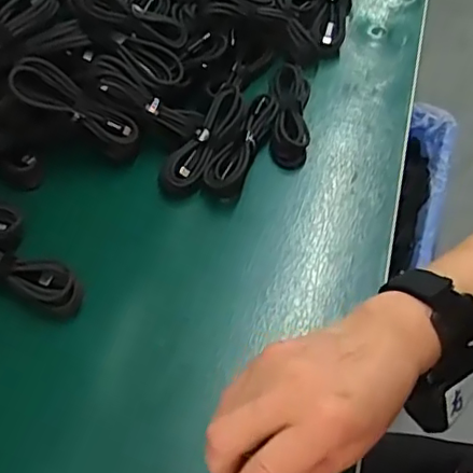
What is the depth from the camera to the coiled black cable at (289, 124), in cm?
57.7
